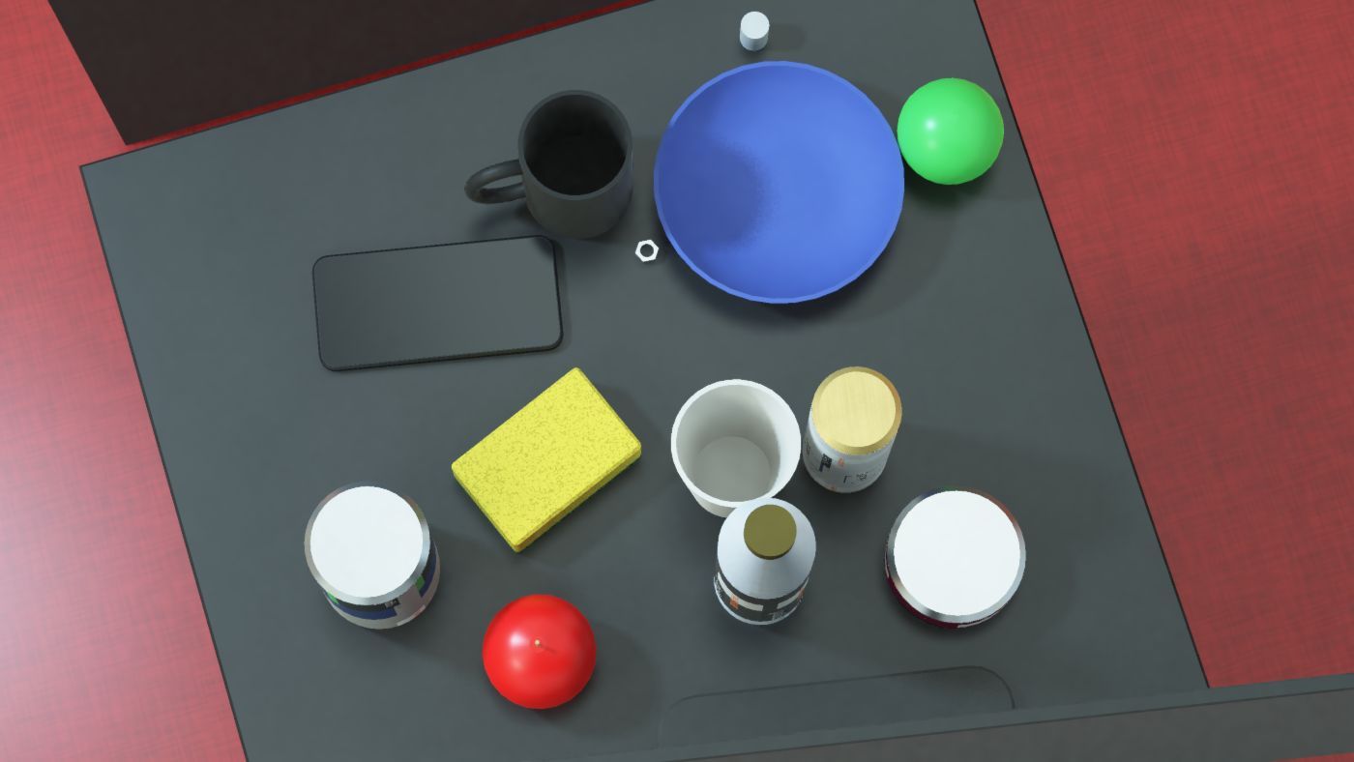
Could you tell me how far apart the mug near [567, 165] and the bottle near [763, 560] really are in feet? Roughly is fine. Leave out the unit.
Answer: 1
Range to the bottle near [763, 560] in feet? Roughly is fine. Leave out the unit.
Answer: 6
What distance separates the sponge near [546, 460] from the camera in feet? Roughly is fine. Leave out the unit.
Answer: 7
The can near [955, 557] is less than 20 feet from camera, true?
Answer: yep
